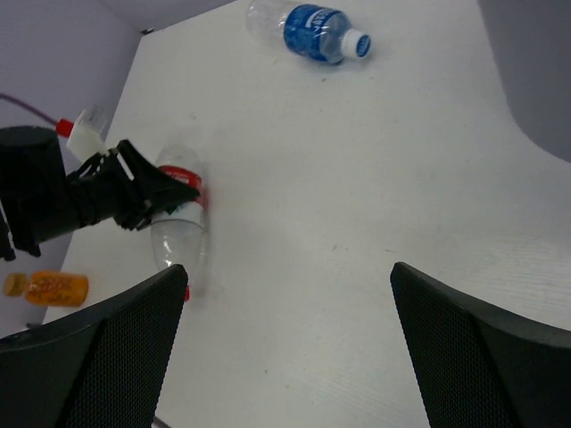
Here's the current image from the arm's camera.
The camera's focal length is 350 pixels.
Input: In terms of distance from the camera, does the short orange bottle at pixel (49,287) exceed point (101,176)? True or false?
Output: true
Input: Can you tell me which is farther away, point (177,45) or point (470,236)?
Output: Point (177,45) is deeper.
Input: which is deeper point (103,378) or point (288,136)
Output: That would be point (288,136).
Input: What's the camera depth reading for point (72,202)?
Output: Somewhere near 382 mm.
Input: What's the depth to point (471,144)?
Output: Maybe 340 mm.
